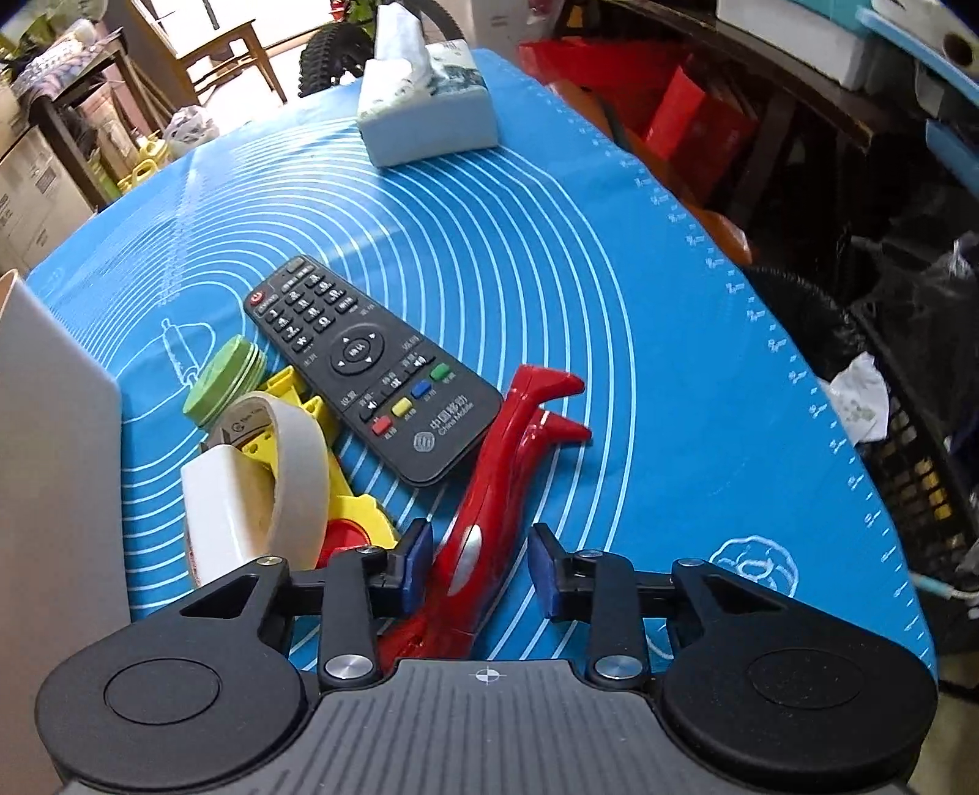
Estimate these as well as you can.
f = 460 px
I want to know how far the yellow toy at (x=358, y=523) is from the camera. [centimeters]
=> roughly 15.3 cm
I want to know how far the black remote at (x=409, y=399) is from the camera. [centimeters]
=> roughly 17.5 cm
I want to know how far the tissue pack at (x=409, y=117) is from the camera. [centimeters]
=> roughly 24.6 cm
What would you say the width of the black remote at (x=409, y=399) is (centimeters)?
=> roughly 4.7 cm
